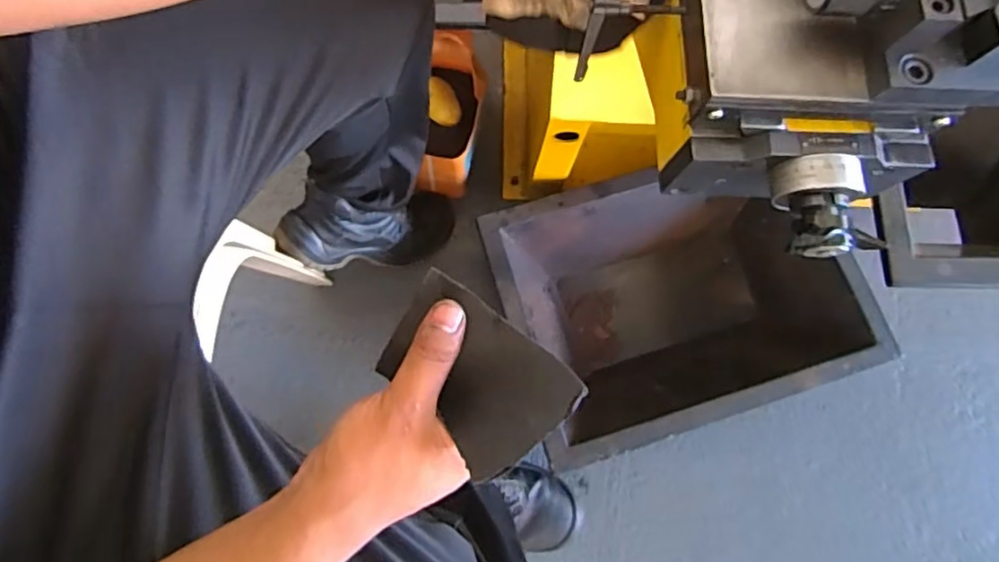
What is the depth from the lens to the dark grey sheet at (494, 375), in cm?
32.5
